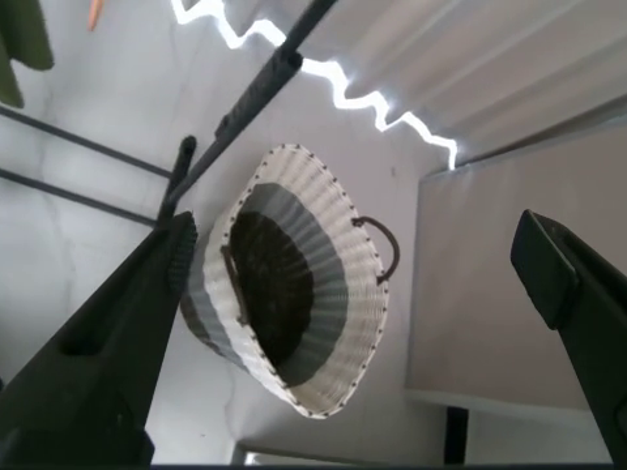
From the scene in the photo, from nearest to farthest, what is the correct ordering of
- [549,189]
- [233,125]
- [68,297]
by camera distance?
[233,125] → [68,297] → [549,189]

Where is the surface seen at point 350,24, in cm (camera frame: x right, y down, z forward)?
(11.2, -64.1, 127.1)

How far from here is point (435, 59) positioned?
1.313 meters

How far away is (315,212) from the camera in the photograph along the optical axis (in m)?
0.991

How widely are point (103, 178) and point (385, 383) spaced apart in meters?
1.059

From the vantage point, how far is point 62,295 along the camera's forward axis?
3.265 feet

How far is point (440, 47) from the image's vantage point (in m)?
1.265

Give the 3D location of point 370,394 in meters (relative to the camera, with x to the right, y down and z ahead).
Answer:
(0.183, 0.520, 1.364)

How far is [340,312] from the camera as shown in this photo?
3.325 feet

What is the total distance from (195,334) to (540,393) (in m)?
0.920

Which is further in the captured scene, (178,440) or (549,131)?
(549,131)

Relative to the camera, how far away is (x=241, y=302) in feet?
2.321

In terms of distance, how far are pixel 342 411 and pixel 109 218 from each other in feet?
2.890

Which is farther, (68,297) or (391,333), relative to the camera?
(391,333)

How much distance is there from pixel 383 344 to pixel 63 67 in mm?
1236

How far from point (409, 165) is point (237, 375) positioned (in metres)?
1.000

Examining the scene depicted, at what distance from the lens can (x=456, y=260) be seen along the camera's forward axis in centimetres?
142.5

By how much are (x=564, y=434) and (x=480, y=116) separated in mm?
1075

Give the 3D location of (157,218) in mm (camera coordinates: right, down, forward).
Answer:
(-416, -44, 1125)

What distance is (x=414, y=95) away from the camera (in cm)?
148.2

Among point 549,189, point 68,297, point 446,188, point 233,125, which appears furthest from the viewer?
point 446,188

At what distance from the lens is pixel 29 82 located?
1035 mm

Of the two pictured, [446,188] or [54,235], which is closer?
[54,235]
